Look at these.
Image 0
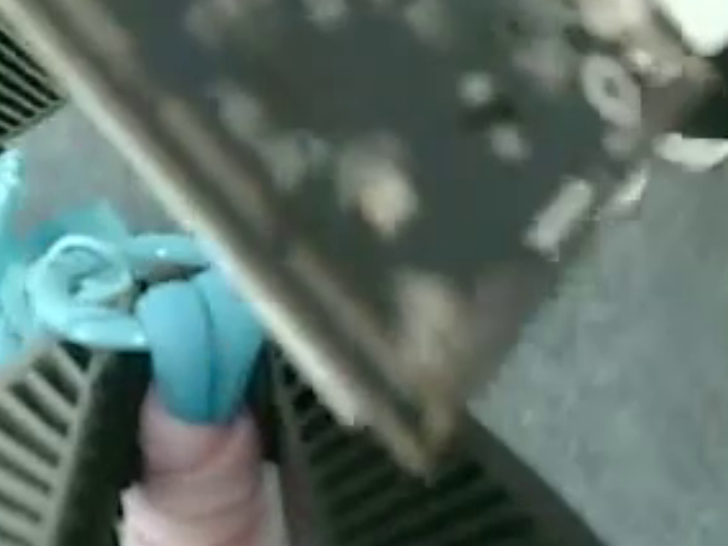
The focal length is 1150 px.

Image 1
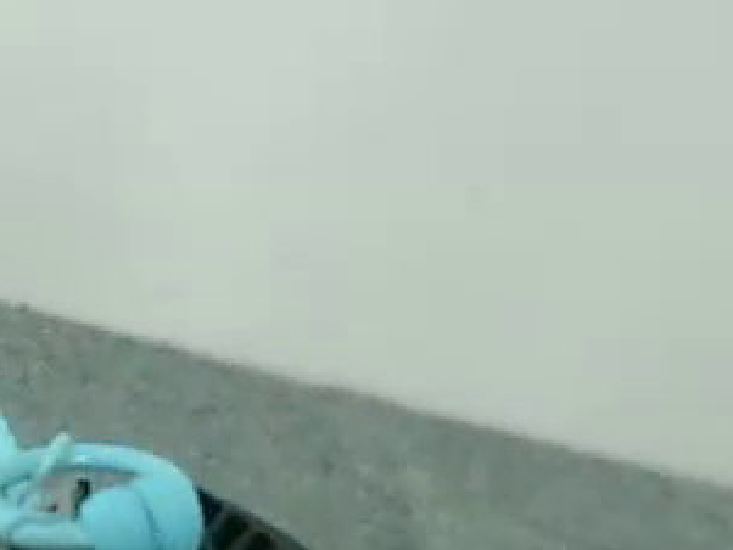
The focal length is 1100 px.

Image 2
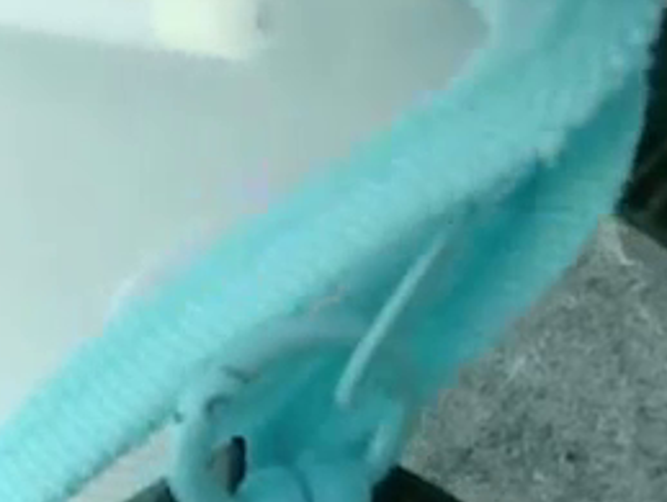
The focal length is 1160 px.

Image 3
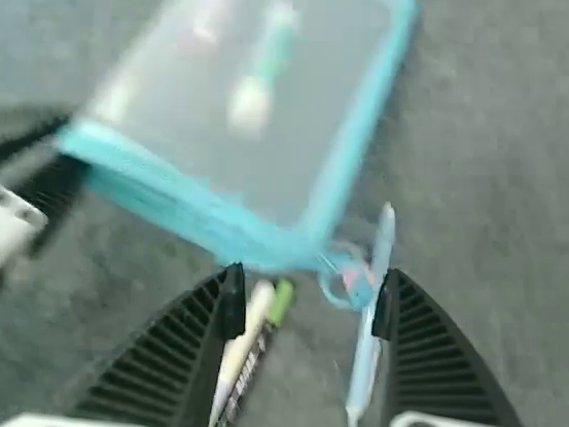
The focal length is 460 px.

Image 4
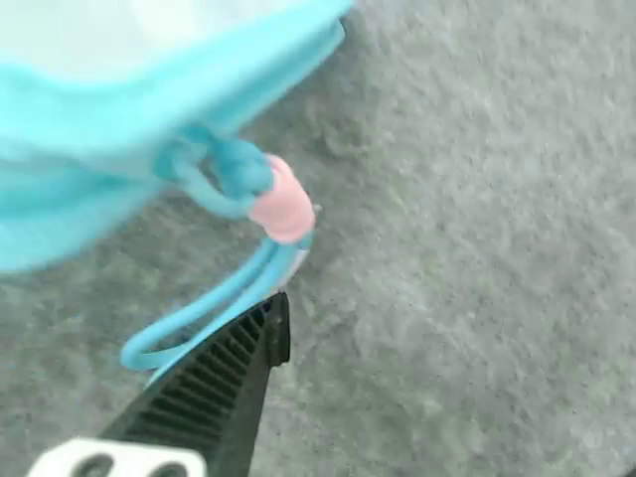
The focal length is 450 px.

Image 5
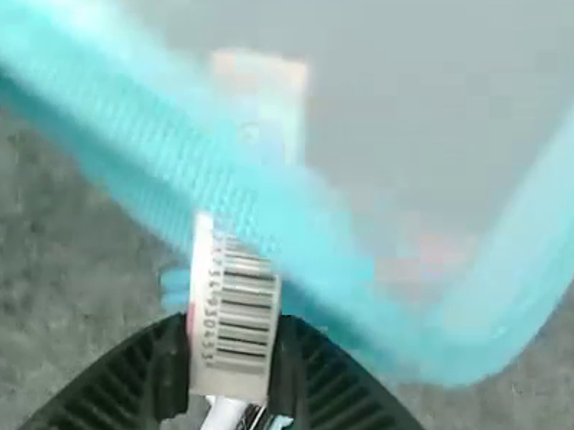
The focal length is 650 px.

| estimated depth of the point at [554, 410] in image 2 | 23.9 cm |
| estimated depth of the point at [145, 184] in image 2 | 24.3 cm |
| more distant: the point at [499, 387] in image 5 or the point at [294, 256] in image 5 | the point at [499, 387] in image 5 |
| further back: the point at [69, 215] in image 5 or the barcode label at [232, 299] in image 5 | the point at [69, 215] in image 5 |
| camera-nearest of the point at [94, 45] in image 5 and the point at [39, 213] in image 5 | the point at [94, 45] in image 5 |
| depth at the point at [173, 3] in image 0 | 8.2 cm |
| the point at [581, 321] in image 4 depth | 19.7 cm |
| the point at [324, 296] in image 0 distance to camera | 8.4 cm |
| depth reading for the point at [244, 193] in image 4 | 13.1 cm |
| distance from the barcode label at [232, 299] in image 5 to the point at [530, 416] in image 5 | 17.1 cm |
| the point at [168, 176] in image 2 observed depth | 24.2 cm |
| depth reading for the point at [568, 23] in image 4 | 23.8 cm |
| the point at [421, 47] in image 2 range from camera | 23.0 cm |
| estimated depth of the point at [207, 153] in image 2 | 23.9 cm |
